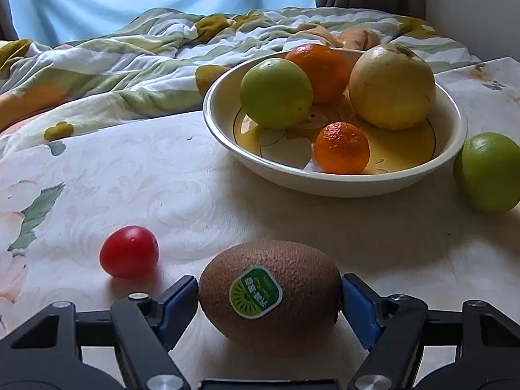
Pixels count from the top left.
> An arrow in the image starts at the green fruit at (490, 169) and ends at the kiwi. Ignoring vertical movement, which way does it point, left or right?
left
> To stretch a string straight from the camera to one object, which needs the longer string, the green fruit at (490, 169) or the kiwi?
the green fruit
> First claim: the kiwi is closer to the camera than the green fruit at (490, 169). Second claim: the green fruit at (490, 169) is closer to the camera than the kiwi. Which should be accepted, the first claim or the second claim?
the first claim
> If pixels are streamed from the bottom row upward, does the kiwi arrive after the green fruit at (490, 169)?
no
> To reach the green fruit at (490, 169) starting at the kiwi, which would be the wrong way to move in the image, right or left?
left
